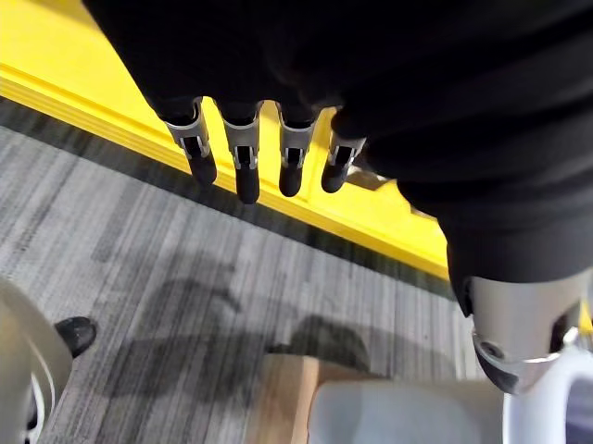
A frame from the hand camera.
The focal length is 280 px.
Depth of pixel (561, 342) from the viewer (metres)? roughly 0.087 metres
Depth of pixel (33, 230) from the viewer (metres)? roughly 0.494 metres
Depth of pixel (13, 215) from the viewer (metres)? roughly 0.488 metres
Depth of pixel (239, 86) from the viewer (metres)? roughly 0.079 metres
